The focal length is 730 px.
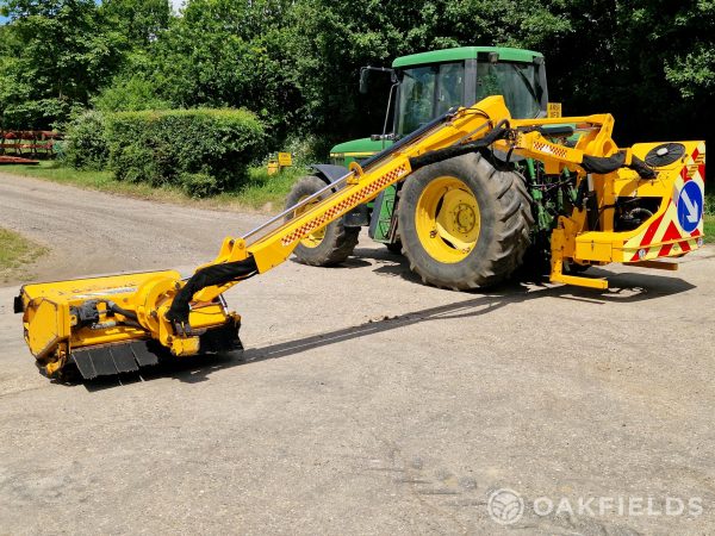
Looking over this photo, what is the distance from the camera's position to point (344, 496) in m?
3.45

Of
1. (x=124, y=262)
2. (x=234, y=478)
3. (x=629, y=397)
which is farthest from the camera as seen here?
(x=124, y=262)

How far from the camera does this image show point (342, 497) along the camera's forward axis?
11.3ft

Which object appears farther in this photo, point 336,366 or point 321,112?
point 321,112

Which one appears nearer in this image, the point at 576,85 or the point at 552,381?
the point at 552,381

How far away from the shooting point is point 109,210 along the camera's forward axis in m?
16.3

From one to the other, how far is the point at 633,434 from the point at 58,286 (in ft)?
13.7

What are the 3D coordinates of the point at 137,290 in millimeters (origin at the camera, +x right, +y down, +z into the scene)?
(-1617, 162, 5391)

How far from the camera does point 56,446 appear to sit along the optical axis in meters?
4.08

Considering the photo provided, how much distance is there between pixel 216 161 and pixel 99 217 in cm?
375

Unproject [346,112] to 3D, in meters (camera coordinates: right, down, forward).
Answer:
(-0.35, -4.75, 22.38)

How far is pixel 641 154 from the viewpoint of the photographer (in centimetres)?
778

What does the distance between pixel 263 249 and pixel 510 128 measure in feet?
9.63

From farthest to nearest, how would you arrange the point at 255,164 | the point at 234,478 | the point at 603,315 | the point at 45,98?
the point at 45,98 → the point at 255,164 → the point at 603,315 → the point at 234,478

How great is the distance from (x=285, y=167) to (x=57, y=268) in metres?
11.3

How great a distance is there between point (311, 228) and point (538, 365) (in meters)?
2.02

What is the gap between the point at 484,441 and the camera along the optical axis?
4.04 meters

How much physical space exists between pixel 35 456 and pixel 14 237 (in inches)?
346

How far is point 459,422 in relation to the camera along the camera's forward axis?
170 inches

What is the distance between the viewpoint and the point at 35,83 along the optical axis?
28297 mm

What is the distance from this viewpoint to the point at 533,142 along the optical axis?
6.89 metres

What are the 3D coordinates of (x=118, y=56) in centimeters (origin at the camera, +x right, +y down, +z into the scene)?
(-929, -822, 2850)

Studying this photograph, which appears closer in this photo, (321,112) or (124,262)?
(124,262)
